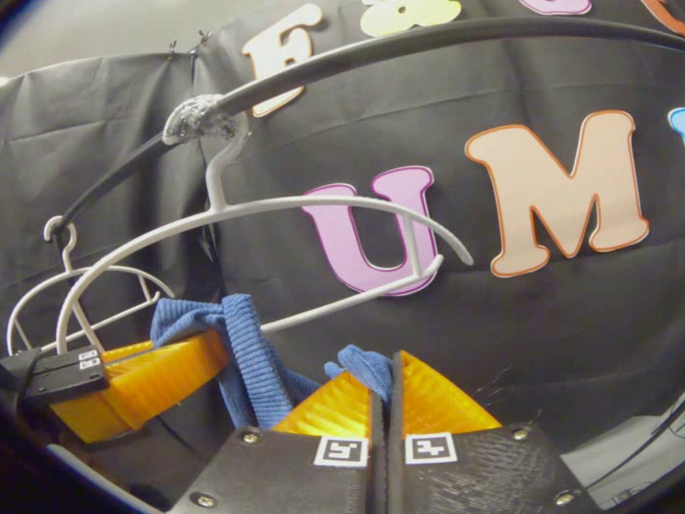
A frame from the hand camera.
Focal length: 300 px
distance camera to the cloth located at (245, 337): 14 cm.
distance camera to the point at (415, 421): 8 cm.
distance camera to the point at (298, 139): 62 cm.
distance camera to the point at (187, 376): 12 cm.
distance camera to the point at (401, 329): 64 cm.
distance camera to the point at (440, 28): 11 cm.
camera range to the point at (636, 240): 35 cm.
